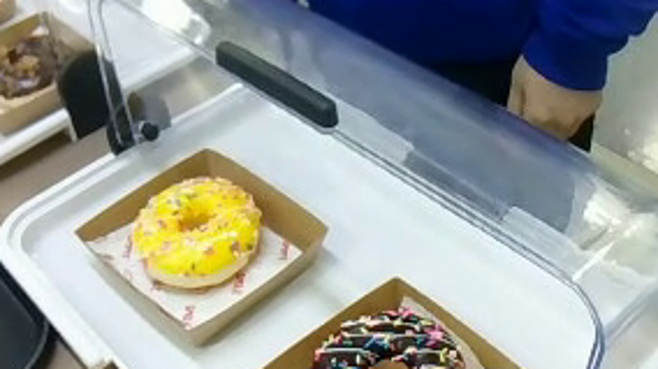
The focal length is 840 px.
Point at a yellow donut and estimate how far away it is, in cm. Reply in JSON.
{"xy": [195, 235], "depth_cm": 58.4}
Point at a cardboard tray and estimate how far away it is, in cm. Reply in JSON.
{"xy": [283, 212], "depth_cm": 60.1}
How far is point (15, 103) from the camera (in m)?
0.757
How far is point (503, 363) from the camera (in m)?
0.489
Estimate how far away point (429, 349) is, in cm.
48.6
